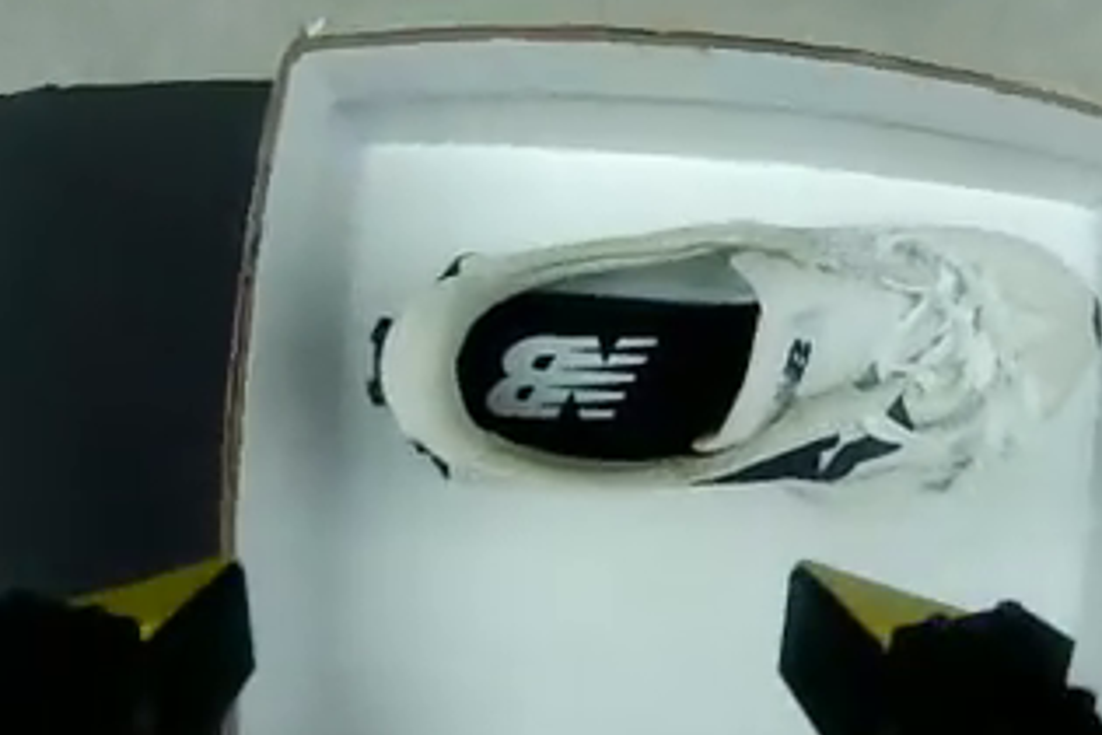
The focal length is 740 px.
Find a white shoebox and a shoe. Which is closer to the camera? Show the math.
White shoebox: at (516, 719), depth ≈ 28.5 cm
Shoe: at (533, 400), depth ≈ 25.8 cm
Depths: 25.8 < 28.5
Answer: shoe
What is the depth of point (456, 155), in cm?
31.7
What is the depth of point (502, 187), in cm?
31.3
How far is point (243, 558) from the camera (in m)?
0.204
